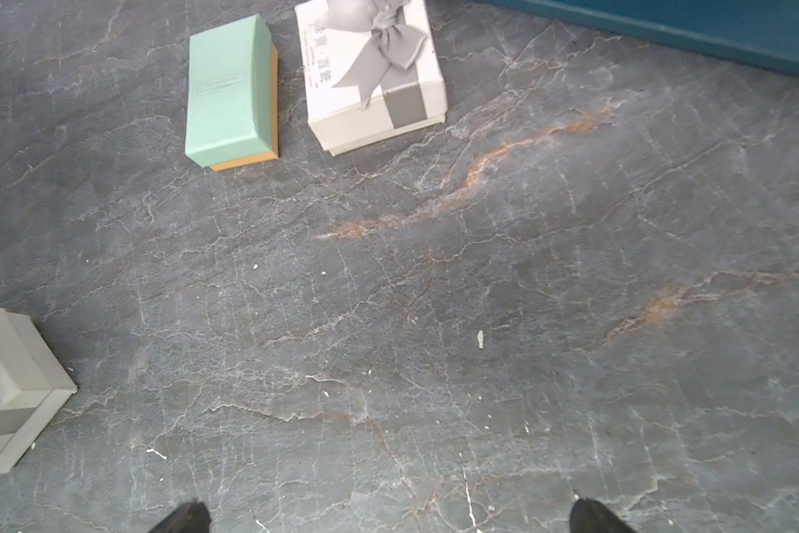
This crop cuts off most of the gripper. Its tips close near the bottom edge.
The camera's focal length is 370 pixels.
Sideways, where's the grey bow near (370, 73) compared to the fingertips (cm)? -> 1.3 to the left
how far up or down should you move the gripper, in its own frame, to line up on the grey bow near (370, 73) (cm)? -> 10.3 up
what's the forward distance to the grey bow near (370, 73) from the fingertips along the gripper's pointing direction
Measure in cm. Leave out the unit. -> 16.1
